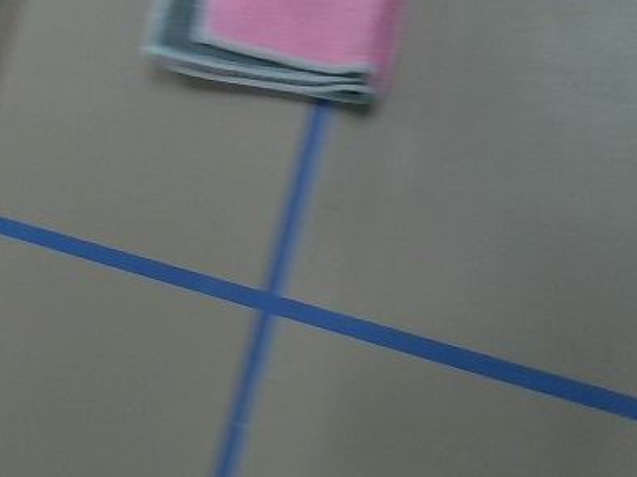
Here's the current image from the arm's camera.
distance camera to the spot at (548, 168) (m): 0.38
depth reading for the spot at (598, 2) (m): 0.38
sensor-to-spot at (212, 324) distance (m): 0.40
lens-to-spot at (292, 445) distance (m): 0.38
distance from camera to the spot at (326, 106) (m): 0.41
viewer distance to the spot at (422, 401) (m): 0.37
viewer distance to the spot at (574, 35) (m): 0.38
